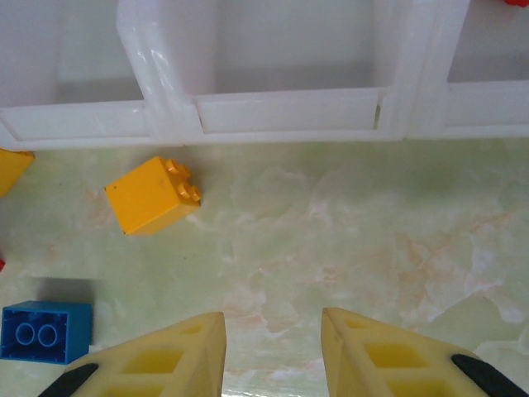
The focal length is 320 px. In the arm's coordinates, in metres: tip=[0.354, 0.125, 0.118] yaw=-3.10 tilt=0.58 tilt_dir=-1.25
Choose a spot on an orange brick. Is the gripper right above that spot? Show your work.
Orange brick: at (153, 196)
Where the gripper would land: (302, 279)
Error right in the image ≈ -0.079 m
Error up in the image ≈ 0.050 m
Image right, in the arm's axes = (cos(yaw), sin(yaw)) = (cos(-3.10), sin(-3.10)) = (-0.999, -0.042)
Image up, in the arm's axes = (-sin(yaw), cos(yaw)) = (0.042, -0.999)
Move = error right × image right + error up × image up = -0.079 × (-0.999, -0.042) + 0.050 × (0.042, -0.999) = (0.081, -0.047) m
Goal = tip + move = (0.354, 0.125) + (0.081, -0.047) = (0.435, 0.078) m
Distance to move = √(0.081² + (-0.047)²) = 0.094 m
Lined up (within 0.02 m)? 0.094 ≥ 0.02, so no
